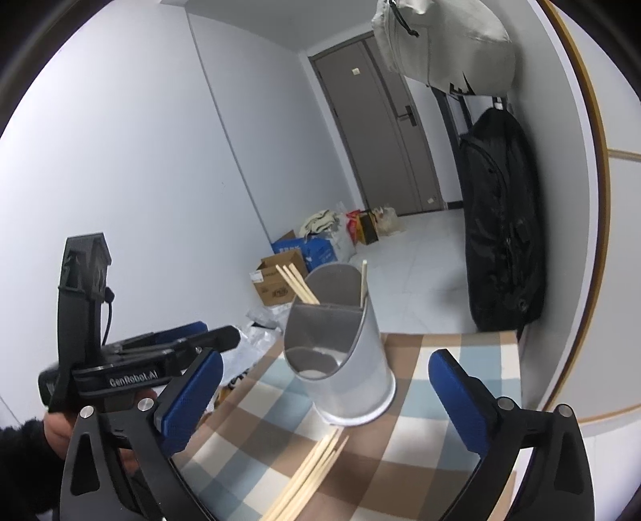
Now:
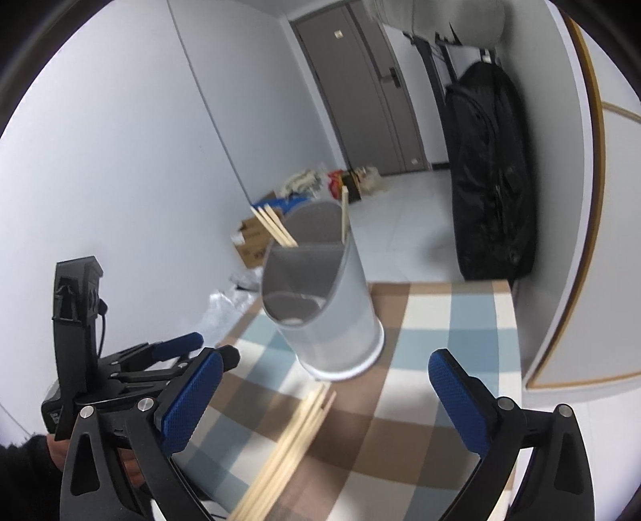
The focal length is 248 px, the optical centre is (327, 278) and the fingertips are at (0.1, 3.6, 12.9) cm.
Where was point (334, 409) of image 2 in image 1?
[346, 452]
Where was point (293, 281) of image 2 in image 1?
[314, 337]
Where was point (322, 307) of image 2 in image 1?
[340, 364]
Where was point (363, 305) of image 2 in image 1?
[377, 359]
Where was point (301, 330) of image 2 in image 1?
[320, 383]
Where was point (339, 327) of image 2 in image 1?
[355, 380]
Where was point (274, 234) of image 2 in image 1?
[296, 291]
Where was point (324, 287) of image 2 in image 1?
[342, 344]
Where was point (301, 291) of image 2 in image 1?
[321, 346]
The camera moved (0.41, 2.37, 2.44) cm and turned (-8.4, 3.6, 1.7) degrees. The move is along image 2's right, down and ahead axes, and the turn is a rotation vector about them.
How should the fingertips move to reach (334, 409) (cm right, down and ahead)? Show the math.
Same point in image 1: (346, 452)
Lens distortion: too large to triangulate
Depth ≈ 24.3 cm
Right of the camera ≈ 0.8 cm
Down from the camera ≈ 14.3 cm
Offset = (right, down, depth) - fingertips = (0.8, 14.3, 24.3) - (0.1, 3.6, 12.9) = (0.7, 10.7, 11.4) cm
Would closing now pinch that exact spot? no
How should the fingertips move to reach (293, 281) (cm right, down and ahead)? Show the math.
Same point in image 1: (314, 337)
Lens distortion: small
With the camera's turn undone = (314, 337) rotated by (8.4, -3.6, -1.7) degrees = (300, 300)
Disparity in y = 300 - 281 = 19 px
Pixels from centre = 300 - 278 = 22 px
Depth = (focal length * move down - pixels from centre * move ahead) / disparity = (248 * 2.37 - 22 * 2.44) / 19 = (587.76 - 53.68) / 19 = 534.08 / 19 = 28.1 cm
Right of the camera = (x - centre x) * depth / focal length = (293 - 327) * 28.1 / 248 = -3.9 cm
Down from the camera = (y - centre y) * depth / focal length = (281 - 278) * 28.1 / 248 = 0.3 cm
Offset = (right, down, depth) - fingertips = (-3.9, 0.3, 28.1) - (0.1, 3.6, 12.9) = (-4.0, -3.3, 15.2) cm
Would closing now pinch that exact spot? no
